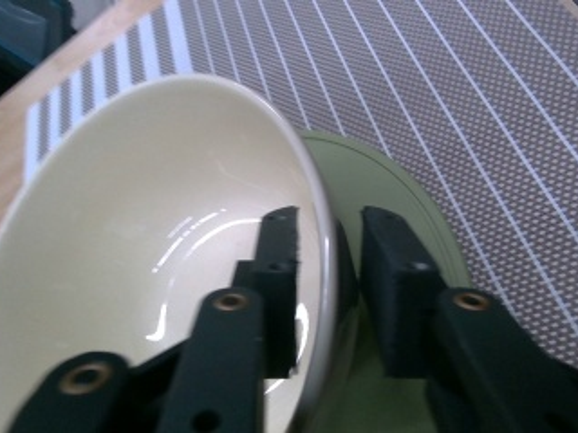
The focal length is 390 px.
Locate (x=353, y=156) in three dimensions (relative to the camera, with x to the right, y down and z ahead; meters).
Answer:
(0.025, -0.024, 0.154)

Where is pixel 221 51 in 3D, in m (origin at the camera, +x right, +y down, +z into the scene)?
(-0.037, -0.091, 0.217)

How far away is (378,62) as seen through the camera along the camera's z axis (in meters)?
0.167

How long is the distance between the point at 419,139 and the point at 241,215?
79 mm

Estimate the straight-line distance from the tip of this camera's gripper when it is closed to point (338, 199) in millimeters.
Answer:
41

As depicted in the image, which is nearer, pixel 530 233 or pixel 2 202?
pixel 530 233

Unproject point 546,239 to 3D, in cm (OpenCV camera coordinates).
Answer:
(7.9, 0.7, 11.9)

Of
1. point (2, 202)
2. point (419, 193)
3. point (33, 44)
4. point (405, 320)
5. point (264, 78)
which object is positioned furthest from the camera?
point (33, 44)

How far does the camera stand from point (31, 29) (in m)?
1.445

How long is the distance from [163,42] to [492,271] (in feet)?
0.745

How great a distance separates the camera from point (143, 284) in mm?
181

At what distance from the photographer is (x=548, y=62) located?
13.5cm

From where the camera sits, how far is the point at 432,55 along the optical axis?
0.513 feet

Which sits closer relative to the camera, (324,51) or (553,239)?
(553,239)

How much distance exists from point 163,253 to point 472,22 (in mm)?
163

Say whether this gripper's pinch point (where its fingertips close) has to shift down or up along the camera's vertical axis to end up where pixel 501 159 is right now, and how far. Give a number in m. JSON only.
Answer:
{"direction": "up", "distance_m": 0.026}

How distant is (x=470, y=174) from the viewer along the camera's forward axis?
0.444 ft

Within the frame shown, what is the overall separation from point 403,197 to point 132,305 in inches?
5.04

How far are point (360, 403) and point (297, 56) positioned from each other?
0.153m

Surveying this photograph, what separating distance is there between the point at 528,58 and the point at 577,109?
26 mm

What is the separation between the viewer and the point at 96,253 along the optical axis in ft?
0.595

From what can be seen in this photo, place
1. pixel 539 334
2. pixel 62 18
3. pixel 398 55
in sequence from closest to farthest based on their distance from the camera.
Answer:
pixel 539 334 → pixel 398 55 → pixel 62 18

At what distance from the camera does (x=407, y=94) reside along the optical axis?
156mm

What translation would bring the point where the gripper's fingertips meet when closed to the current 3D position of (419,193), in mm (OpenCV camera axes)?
(35, -14, 24)

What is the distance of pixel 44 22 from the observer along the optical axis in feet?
4.971

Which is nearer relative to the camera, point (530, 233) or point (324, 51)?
point (530, 233)

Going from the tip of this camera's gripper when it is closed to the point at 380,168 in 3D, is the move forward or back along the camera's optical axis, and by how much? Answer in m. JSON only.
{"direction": "forward", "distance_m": 0.034}
